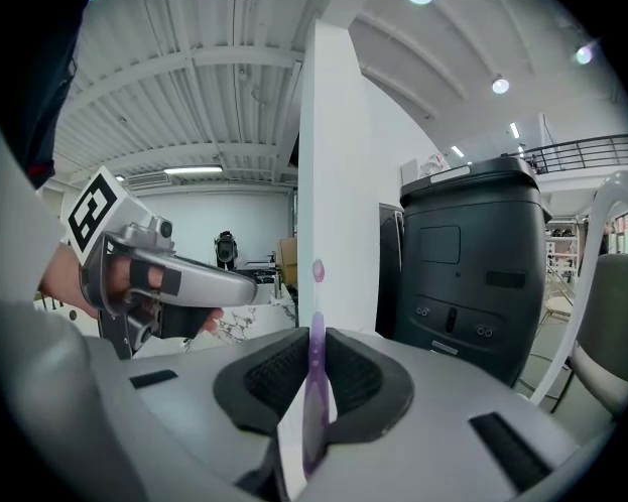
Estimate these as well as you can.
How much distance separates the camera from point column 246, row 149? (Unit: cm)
Depth: 233cm.
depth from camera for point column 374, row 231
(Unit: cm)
Maybe 48cm.
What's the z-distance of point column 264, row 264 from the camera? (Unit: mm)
That's 1869mm.
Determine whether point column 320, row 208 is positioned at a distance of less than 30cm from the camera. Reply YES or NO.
NO
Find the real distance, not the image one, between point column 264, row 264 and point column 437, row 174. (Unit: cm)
roughly 186cm
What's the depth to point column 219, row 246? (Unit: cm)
About 240cm from the camera.
